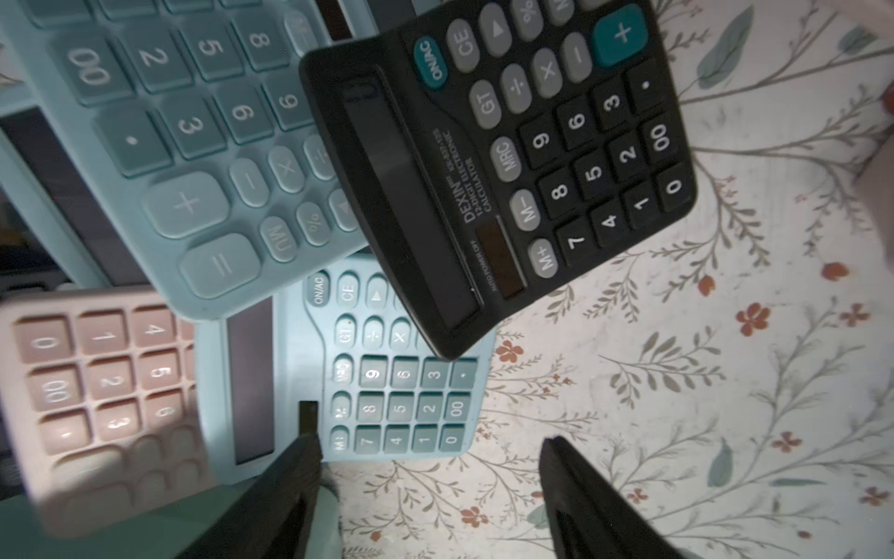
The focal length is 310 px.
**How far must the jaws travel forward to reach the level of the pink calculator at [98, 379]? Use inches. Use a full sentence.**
The fingertips would come level with the pink calculator at [98, 379] after a forward move of 1.6 inches.

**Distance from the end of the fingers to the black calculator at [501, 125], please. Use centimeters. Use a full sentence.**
The black calculator at [501, 125] is located 11.7 centimeters from the end effector's fingertips.

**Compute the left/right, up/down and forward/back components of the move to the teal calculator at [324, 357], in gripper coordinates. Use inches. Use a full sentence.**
Move the gripper 2.3 inches left, 0.9 inches down and 2.6 inches forward.

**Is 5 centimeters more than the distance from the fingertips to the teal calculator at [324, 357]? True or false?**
False

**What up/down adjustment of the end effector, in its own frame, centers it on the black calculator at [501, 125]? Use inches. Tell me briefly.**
It's 3.2 inches up.

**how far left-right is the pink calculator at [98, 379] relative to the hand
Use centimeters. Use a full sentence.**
To line the gripper up with the pink calculator at [98, 379], it needs to move 15.0 centimeters left.

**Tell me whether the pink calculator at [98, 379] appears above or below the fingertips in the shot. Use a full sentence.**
The pink calculator at [98, 379] appears above the fingertips in the shot.

